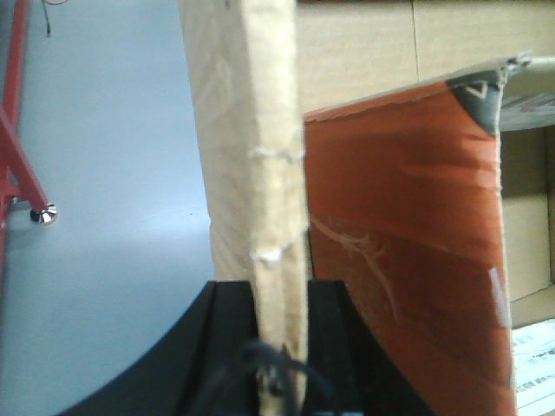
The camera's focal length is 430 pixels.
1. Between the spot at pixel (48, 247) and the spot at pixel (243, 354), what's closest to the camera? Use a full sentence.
Of the spot at pixel (243, 354) and the spot at pixel (48, 247), the one nearer the lens is the spot at pixel (243, 354).
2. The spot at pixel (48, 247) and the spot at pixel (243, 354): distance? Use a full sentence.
Going straight from the spot at pixel (48, 247) to the spot at pixel (243, 354) covers 44.4 inches.
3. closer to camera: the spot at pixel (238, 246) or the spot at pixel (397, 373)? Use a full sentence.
Between the spot at pixel (238, 246) and the spot at pixel (397, 373), the one more in the foreground is the spot at pixel (397, 373).
